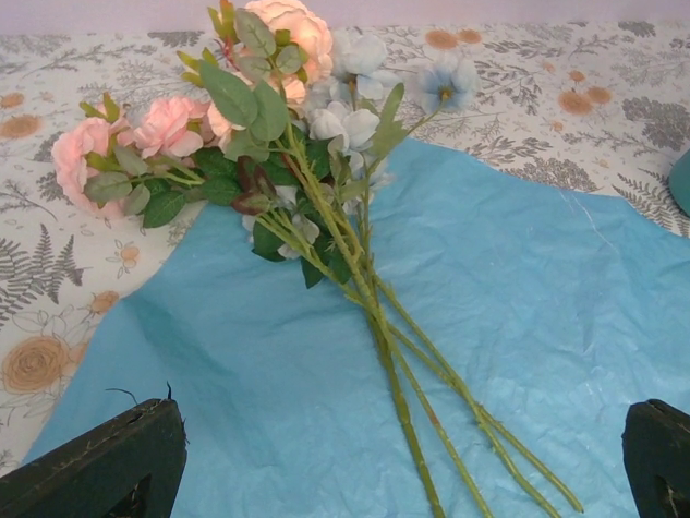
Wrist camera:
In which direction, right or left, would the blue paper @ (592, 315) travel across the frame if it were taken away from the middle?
right
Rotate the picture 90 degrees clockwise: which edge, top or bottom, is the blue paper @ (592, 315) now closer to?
bottom
